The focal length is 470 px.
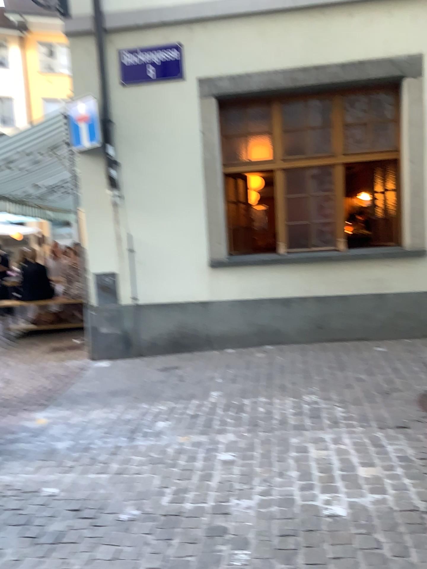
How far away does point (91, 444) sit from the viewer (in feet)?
11.1

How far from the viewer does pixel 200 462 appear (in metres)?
2.92

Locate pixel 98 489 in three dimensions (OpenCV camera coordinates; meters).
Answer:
(-0.66, 1.21, 2.71)

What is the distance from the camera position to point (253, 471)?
2738 mm

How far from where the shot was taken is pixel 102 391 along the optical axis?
15.1ft

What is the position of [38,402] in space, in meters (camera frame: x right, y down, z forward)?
(-1.65, 1.17, 4.46)

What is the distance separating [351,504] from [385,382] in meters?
1.89

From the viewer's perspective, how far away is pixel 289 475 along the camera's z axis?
2.64m

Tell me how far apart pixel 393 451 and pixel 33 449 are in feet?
8.06

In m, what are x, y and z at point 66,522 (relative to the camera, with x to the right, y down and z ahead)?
(-0.73, 1.23, 2.38)

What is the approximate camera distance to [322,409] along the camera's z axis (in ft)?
11.8

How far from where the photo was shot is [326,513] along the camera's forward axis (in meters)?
2.26

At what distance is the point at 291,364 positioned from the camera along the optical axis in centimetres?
481

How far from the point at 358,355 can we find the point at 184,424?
7.13 ft

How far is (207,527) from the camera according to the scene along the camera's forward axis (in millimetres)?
2246

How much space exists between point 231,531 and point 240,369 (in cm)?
268
